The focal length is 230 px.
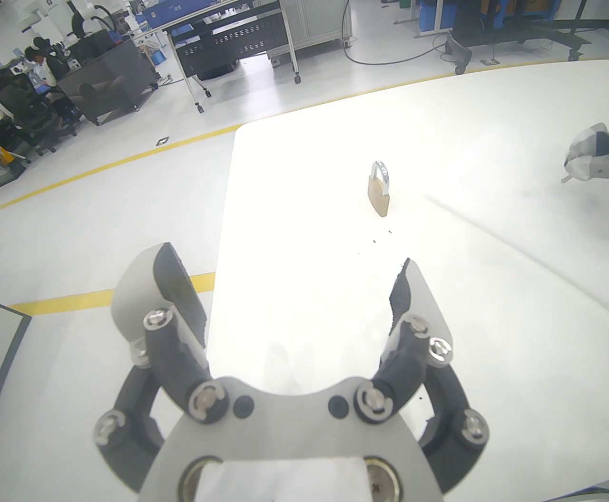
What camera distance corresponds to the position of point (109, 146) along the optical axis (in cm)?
237.0

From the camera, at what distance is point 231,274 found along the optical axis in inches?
11.13

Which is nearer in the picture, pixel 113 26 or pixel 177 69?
pixel 113 26

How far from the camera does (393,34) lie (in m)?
2.457

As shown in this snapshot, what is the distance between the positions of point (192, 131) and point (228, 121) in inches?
14.15

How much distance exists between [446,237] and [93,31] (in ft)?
14.262

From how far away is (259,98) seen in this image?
220.0 centimetres

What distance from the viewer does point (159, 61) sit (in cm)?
413.2

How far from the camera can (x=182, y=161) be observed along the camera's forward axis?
182.7cm

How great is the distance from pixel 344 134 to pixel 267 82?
2.612m

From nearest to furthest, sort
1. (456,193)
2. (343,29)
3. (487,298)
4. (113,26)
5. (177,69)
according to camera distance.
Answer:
(487,298) → (456,193) → (343,29) → (113,26) → (177,69)

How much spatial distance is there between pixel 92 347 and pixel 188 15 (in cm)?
245.6

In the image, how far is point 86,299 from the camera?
1272mm

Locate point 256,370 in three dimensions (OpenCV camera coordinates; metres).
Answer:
(-0.038, 0.117, 0.221)

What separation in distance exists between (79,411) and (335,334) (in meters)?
1.374

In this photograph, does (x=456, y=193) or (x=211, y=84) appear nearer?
(x=456, y=193)

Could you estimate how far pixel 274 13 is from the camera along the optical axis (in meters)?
1.917

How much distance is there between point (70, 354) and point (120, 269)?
1.645 ft

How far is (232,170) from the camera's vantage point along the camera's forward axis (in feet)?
1.274

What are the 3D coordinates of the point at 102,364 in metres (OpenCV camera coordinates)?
(-0.928, 0.545, 1.035)

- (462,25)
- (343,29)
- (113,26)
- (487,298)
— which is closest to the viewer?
(487,298)

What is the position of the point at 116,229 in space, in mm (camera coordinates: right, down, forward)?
(-1244, -151, 1542)
